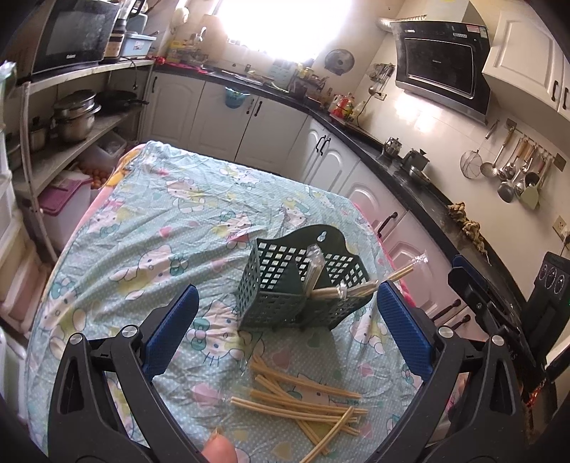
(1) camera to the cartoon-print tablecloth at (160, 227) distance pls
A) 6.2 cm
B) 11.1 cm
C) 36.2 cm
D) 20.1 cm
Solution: C)
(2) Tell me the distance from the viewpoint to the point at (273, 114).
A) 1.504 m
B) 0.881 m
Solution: A)
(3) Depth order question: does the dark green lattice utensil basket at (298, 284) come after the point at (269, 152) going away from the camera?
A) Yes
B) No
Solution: B)
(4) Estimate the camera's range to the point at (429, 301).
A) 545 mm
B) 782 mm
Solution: A)
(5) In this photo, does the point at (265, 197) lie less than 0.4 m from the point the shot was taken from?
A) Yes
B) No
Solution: B)
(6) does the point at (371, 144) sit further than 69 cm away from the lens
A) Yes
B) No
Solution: A)
